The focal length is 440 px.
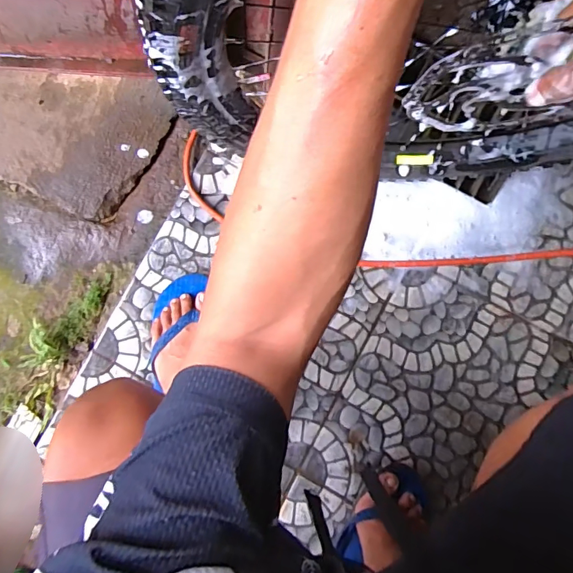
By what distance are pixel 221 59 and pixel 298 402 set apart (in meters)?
0.561

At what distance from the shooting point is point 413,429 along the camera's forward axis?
80.0 cm

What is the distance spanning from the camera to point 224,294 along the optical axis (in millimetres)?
253

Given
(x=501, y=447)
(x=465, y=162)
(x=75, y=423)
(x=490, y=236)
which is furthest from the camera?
(x=490, y=236)

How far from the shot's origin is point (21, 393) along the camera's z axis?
28.54 inches

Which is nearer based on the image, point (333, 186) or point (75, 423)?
point (333, 186)

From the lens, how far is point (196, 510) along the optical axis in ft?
0.722

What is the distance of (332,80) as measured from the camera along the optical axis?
0.188 meters

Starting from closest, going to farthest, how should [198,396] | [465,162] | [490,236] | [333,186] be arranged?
[333,186] < [198,396] < [465,162] < [490,236]

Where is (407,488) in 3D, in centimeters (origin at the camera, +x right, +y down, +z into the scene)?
(18.0, 30.9, 79.1)

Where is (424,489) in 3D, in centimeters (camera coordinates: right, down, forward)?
(20.7, 31.0, 79.7)

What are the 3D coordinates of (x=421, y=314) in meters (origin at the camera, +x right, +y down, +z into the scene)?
(0.217, 0.036, 0.793)

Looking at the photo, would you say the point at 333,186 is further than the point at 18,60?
No

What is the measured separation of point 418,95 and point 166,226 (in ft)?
1.496

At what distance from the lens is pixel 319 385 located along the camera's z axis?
0.780 metres

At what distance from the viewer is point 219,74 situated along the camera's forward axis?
42.5cm

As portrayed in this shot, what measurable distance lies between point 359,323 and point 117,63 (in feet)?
1.988

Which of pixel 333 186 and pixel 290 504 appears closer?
pixel 333 186

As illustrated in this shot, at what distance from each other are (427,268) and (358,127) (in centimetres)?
61.9

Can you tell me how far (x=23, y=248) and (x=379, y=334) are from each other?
2.103 feet

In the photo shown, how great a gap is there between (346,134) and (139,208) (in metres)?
0.617

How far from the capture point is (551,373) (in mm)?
818

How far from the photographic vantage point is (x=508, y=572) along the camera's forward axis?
0.546 metres
